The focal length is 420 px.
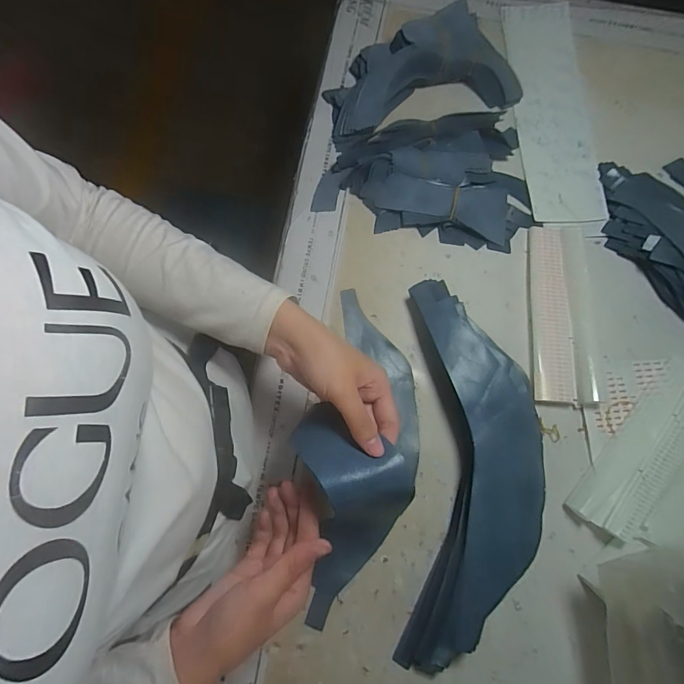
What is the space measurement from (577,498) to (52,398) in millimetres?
464

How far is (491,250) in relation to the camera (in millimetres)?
497

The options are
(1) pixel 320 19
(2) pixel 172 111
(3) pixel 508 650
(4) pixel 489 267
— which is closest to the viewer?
(3) pixel 508 650

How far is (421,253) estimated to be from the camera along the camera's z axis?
495 mm

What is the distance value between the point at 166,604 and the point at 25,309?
29.9 cm

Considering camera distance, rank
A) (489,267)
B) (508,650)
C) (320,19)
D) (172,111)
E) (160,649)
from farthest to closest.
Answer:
(172,111) > (320,19) > (489,267) > (508,650) > (160,649)

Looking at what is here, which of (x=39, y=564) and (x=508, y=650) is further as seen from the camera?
(x=508, y=650)

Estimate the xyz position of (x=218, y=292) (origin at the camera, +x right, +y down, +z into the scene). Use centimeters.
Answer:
(-9.5, -3.8, 32.2)

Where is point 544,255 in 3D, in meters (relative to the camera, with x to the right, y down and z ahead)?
(0.235, -0.101, 0.489)

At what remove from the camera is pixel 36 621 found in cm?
15.3

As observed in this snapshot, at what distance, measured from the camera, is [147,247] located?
0.330 m

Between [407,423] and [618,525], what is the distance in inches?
8.58

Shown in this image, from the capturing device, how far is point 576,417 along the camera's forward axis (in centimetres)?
45.6

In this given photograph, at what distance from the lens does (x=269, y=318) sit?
316mm

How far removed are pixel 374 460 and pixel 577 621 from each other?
11.98 inches

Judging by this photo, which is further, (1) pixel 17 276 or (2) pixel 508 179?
(2) pixel 508 179

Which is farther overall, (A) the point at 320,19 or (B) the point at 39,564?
(A) the point at 320,19

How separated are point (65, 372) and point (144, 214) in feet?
0.717

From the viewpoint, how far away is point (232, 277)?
32.5 centimetres

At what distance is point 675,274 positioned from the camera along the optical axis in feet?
1.508

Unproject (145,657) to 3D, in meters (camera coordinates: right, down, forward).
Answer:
(-0.128, 0.205, 0.274)

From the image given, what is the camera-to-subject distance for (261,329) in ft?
1.048

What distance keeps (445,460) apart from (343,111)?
0.423 m
